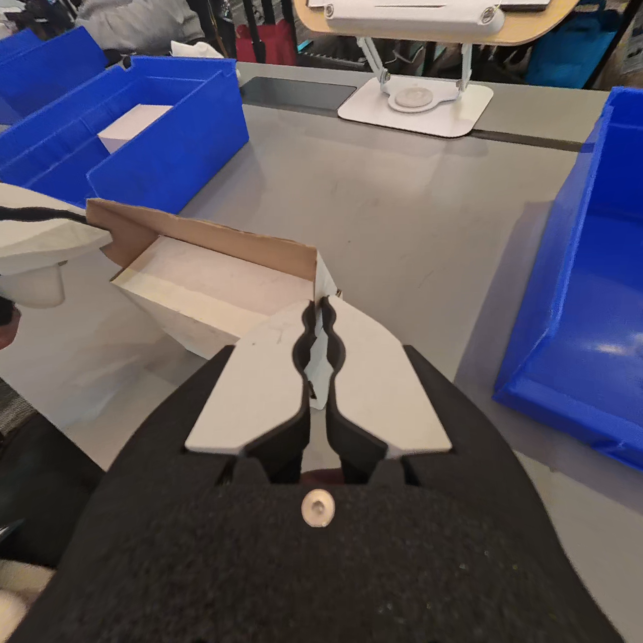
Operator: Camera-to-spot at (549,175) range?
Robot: 0.343 metres.
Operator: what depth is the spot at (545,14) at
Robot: 0.273 metres.
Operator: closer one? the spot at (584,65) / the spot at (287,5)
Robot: The spot at (584,65).
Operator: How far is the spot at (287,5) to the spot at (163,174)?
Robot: 2.892 metres.
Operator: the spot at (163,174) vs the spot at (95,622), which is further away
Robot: The spot at (163,174).
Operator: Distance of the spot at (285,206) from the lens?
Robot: 0.371 metres.
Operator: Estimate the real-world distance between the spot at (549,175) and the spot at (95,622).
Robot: 0.498 metres.
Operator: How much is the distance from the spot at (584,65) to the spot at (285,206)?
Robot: 2.186 metres.
